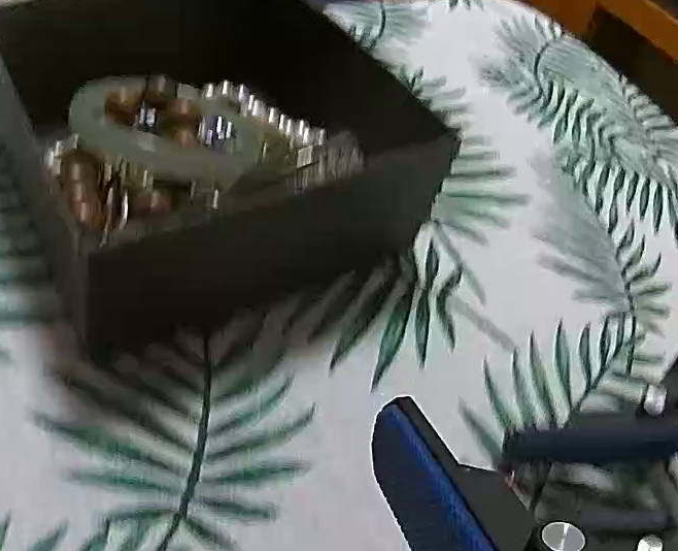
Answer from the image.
**Question:** From this vantage point, how far off is the point at (x=592, y=318)? (Unit: meters) Tell me briefly.
**Answer:** About 0.252 metres.

**Question:** Is the camera more than 0.6 metres away from the point at (x=244, y=135)? Answer yes or no.
**Answer:** No.

**Question:** How far does the camera sit from the point at (x=316, y=21)? (Unit: meters) Tell me briefly.
**Answer:** Somewhere near 0.240 metres.

**Question:** What is the depth separation between the point at (x=61, y=219) and the point at (x=15, y=254), the farther of the two? (Unit: meters) Tell me briefly.
**Answer:** Depth difference is 0.049 metres.

**Question:** camera to the point at (x=212, y=523) distance pls
(Unit: meters) Tell me briefly.
**Answer:** The camera is 0.160 metres from the point at (x=212, y=523).

**Question:** I'd like the distance from the camera to the point at (x=89, y=416). (Unit: meters) Tell me briefly.
**Answer:** I'd say 0.168 metres.

**Question:** The point at (x=592, y=318) from the point at (x=61, y=219), distance? (Unit: meters) Tell me briefly.
**Answer:** Approximately 0.209 metres.

